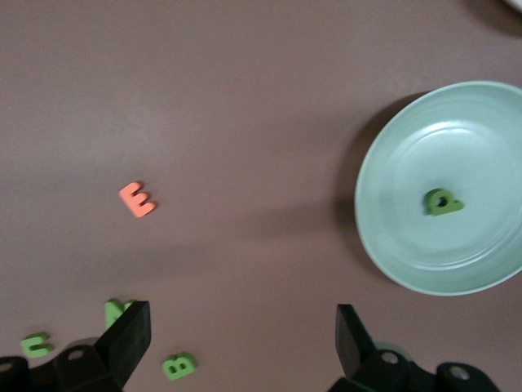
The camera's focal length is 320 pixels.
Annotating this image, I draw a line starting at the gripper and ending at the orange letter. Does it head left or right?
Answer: left
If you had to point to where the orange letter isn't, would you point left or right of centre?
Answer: right
